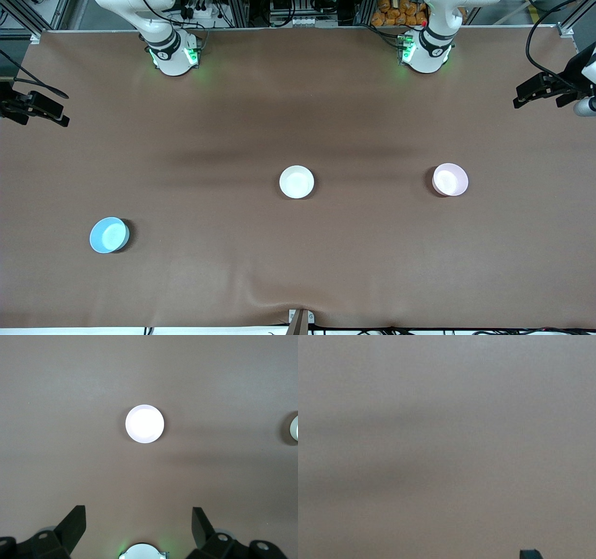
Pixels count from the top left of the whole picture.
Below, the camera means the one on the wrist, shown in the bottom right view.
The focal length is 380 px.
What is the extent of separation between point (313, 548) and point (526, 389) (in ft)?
1.51

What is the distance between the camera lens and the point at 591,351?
59.5cm

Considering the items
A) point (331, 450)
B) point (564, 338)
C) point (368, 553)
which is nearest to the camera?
point (564, 338)

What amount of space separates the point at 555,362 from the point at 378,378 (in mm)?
286

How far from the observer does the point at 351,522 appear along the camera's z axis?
0.66 m

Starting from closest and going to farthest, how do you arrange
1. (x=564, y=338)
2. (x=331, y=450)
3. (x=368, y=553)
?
(x=564, y=338), (x=331, y=450), (x=368, y=553)

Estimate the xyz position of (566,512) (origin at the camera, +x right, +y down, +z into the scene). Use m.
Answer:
(0.202, 0.111, 0.656)

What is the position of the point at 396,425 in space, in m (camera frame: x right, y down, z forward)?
(-0.083, -0.035, 0.623)

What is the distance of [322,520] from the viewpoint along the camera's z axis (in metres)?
0.66

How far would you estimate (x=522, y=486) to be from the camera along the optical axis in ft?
2.12

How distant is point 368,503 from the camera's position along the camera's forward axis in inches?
25.74

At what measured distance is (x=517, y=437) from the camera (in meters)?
0.63

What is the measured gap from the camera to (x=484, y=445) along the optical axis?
63.0 centimetres

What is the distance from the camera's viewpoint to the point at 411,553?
0.67 metres

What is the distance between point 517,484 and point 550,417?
125 mm

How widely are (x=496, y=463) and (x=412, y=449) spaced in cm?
14.2

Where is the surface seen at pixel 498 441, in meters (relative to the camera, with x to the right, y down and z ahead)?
(0.084, -0.010, 0.629)

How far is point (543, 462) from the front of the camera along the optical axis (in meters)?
0.64

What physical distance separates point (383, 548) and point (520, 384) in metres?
0.37

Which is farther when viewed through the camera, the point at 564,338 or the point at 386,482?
the point at 386,482

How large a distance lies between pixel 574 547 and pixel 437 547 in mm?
237

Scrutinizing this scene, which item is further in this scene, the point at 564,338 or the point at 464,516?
the point at 464,516
